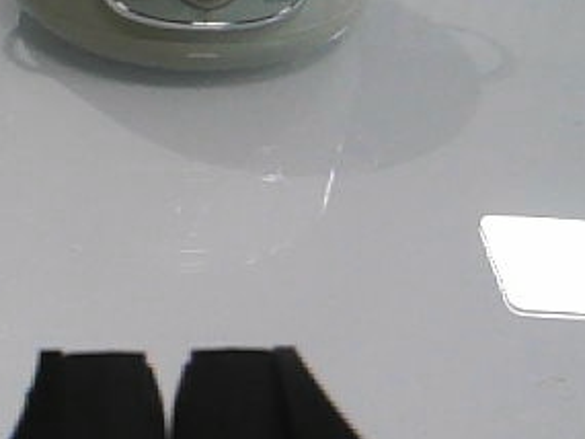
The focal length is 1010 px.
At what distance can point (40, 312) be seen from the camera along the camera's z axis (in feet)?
1.441

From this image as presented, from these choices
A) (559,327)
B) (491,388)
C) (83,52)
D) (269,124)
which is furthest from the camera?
(83,52)

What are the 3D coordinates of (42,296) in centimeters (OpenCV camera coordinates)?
(-11.2, 3.5, 44.7)

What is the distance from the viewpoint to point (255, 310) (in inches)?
17.94

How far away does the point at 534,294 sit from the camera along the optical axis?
49.4 cm

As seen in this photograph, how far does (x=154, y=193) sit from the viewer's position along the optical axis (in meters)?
0.517

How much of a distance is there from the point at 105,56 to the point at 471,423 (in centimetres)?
30.2

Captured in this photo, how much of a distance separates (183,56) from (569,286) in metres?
0.240

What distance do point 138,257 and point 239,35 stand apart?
0.162m

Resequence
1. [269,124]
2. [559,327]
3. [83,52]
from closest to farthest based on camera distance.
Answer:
[559,327]
[269,124]
[83,52]

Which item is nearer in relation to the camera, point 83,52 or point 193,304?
point 193,304

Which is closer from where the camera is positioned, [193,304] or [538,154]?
[193,304]

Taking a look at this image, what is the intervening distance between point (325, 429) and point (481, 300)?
15.49 inches

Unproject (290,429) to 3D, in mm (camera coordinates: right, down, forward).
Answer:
(0, 21, 102)

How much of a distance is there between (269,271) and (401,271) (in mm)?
63

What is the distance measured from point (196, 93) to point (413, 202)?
150mm

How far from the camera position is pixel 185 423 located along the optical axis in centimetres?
10.7

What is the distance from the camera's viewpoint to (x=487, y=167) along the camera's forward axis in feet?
1.891

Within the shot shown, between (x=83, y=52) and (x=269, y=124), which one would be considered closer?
(x=269, y=124)

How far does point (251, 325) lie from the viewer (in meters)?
0.448

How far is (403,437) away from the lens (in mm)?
411

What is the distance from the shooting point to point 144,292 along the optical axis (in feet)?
1.498

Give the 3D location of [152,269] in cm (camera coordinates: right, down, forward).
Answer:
(-6.5, 2.4, 47.0)
